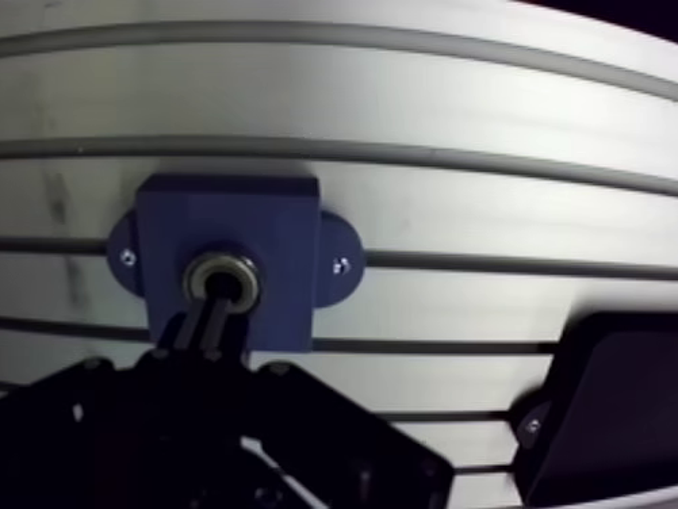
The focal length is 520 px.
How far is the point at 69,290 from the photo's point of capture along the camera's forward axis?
0.790 ft

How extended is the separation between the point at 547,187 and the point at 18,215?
0.845ft

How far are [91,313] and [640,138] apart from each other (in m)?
0.293

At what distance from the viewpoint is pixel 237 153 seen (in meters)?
0.222

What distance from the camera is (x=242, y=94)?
206 mm

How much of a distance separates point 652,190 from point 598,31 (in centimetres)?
9.1

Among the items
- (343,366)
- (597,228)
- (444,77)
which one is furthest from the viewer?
(343,366)

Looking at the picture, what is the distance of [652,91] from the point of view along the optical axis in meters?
0.216

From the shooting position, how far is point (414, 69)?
0.205m

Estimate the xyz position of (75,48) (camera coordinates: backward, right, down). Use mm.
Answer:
(-193, -114, -92)

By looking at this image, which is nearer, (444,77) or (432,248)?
(444,77)

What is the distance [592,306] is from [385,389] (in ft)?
0.408

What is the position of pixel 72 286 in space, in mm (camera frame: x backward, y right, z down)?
(-240, -136, 16)

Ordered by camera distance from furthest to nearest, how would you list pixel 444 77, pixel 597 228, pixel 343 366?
pixel 343 366 > pixel 597 228 > pixel 444 77

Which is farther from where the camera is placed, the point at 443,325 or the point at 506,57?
the point at 443,325

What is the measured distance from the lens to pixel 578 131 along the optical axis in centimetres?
21.9

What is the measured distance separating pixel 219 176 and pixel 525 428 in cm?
22.4

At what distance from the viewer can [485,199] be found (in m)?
0.232

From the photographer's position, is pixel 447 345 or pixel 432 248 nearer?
pixel 432 248

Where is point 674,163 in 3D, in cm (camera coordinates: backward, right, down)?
(-22.7, 17.6, -4.8)

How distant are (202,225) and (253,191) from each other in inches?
0.99

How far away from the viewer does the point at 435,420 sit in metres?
0.292

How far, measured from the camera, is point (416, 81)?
20.8 cm
